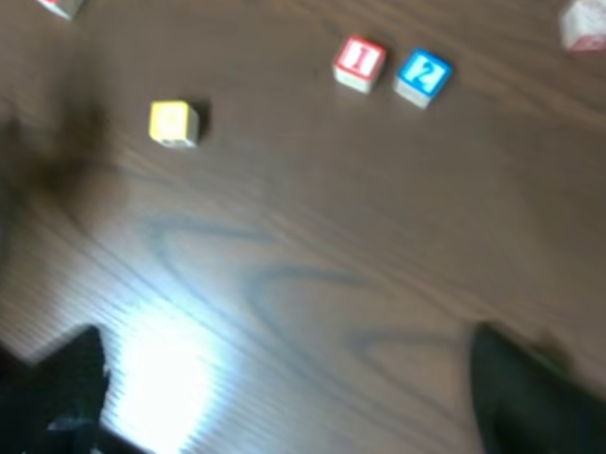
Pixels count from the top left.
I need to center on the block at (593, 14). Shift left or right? right
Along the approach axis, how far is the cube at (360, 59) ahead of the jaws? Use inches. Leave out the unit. 12.5
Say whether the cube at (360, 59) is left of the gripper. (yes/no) no
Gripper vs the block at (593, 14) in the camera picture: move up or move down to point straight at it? up
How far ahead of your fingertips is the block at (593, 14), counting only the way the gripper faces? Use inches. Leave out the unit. 12.3
